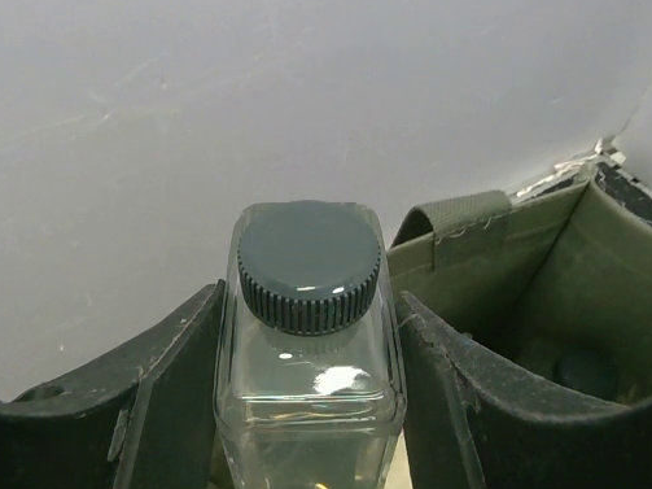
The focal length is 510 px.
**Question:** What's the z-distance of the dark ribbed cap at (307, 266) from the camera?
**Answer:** Its depth is about 116 mm.

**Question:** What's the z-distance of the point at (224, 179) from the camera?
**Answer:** Its depth is about 391 mm.

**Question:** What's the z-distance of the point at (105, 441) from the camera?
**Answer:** Its depth is about 66 mm.

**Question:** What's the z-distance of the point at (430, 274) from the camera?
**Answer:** Its depth is about 241 mm.

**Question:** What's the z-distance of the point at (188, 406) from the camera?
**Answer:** Its depth is about 107 mm.

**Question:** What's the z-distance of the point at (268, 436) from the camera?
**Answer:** Its depth is about 116 mm.

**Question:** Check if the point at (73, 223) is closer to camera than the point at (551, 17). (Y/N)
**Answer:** Y

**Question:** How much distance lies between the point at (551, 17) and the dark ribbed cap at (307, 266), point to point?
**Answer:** That's roughly 468 mm.

